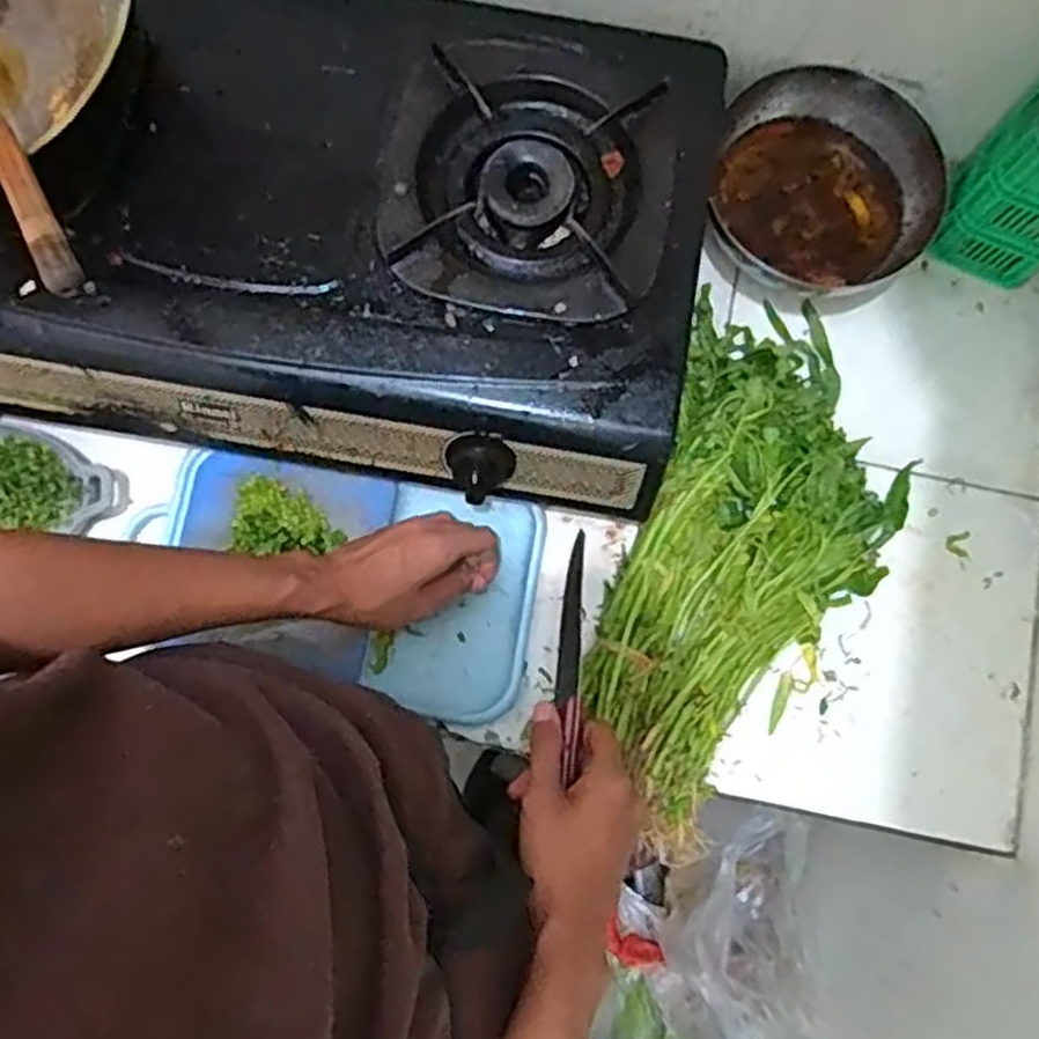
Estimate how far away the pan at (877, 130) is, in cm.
72.2
